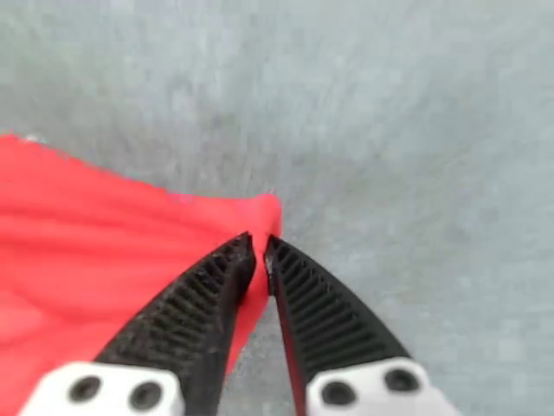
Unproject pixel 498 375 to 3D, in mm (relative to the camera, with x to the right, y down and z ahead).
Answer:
(157, 121, 274)

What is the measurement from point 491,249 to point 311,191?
0.14 metres

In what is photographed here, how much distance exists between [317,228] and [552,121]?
0.637 feet

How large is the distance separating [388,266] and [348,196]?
54 mm

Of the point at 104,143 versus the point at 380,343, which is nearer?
the point at 380,343

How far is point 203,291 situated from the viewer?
0.10 meters

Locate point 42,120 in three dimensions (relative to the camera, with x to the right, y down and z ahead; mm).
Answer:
(-129, -46, 222)

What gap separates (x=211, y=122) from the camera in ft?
0.78

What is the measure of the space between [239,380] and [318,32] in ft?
0.73

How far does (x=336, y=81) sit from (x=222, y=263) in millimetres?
174

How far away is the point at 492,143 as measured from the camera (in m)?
0.28

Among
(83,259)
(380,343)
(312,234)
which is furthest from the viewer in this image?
(312,234)

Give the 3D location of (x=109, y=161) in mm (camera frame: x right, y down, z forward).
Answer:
(-94, -23, 227)

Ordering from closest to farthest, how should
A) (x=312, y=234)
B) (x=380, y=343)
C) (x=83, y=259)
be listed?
1. (x=380, y=343)
2. (x=83, y=259)
3. (x=312, y=234)

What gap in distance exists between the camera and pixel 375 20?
259 millimetres

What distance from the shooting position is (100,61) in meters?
0.23

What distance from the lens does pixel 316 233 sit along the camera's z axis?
25.0 centimetres

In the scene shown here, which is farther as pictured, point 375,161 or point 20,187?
point 375,161

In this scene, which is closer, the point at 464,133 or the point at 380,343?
the point at 380,343

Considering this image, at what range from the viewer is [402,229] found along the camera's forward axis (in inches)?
10.31

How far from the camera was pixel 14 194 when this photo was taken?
206 mm

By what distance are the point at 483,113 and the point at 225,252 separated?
0.23 meters

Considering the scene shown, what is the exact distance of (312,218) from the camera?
250 millimetres
